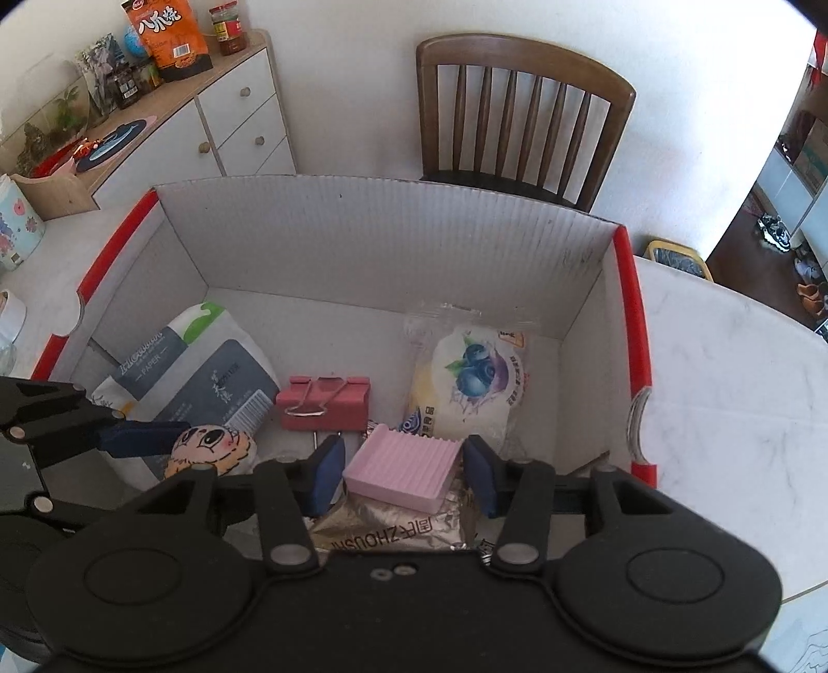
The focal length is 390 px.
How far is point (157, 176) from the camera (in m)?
0.493
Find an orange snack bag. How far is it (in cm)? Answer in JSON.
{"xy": [182, 57], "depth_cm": 52.2}
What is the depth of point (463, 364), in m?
0.197
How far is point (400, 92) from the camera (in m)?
0.769
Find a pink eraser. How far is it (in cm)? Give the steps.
Location: (398, 468)
Opposite edges: (390, 503), (409, 434)
Size in the image = √((409 - 390)² + (503 - 434)²) = 72 px
Actual size ≈ 2.8 cm
Depth = focal length × actual size / size in the image = 390 × 2.8 / 72 = 15.2 cm
